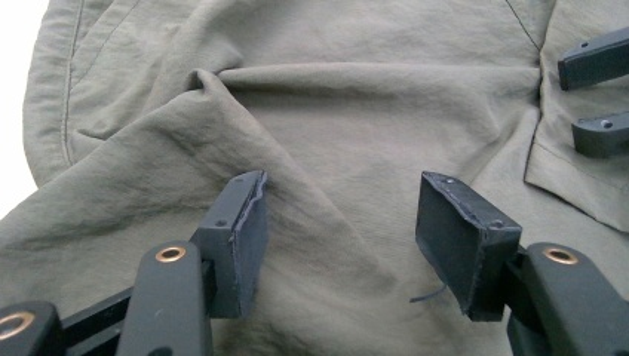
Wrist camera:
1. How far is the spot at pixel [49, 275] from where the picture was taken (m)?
0.088 meters.
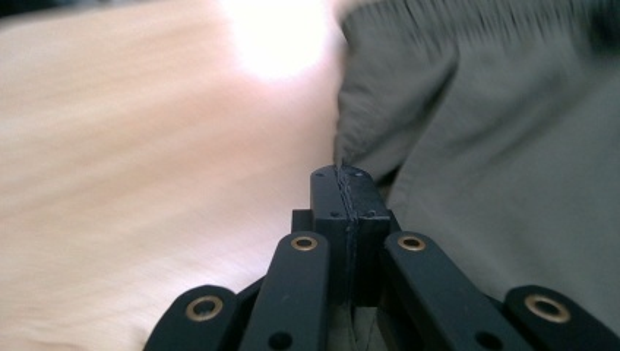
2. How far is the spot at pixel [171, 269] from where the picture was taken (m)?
0.130 meters.
